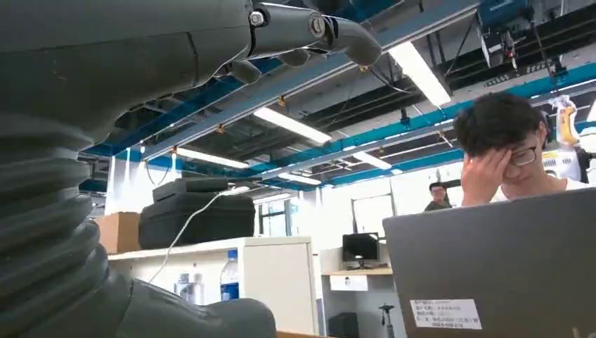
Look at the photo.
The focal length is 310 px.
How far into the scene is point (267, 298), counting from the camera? The depth of point (267, 298) is 55.1 centimetres.
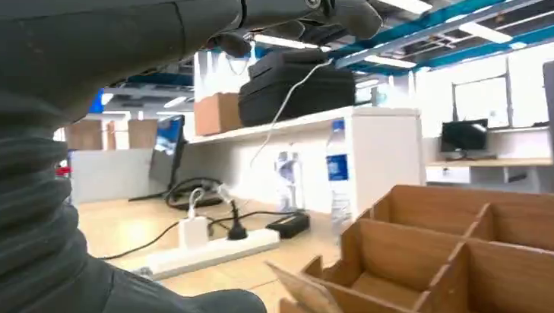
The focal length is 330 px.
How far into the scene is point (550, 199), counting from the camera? The depth of point (550, 199) is 21.9 centimetres.
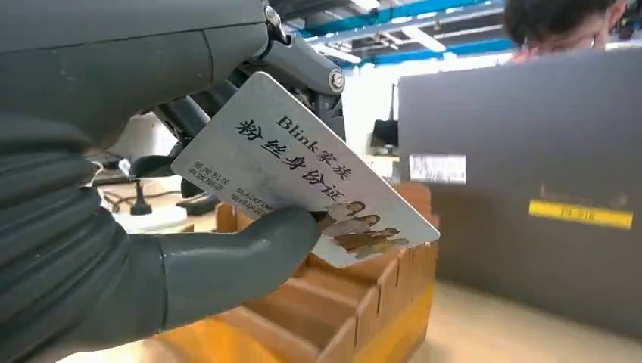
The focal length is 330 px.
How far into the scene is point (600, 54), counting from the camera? The depth of point (600, 54) is 27.0 centimetres.
